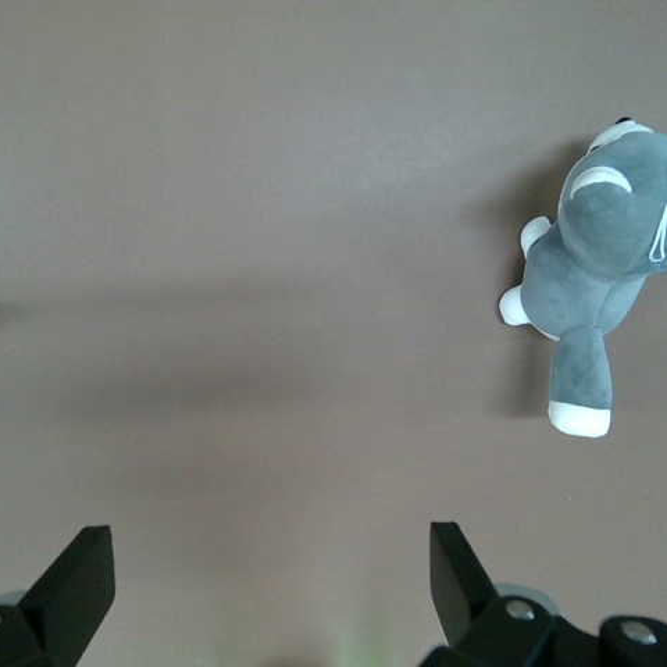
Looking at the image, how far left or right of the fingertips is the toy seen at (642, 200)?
Right: 26.1 cm
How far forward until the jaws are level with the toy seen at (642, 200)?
24.5 cm
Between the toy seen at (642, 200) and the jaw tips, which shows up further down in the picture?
The jaw tips
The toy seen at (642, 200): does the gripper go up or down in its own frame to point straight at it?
Up
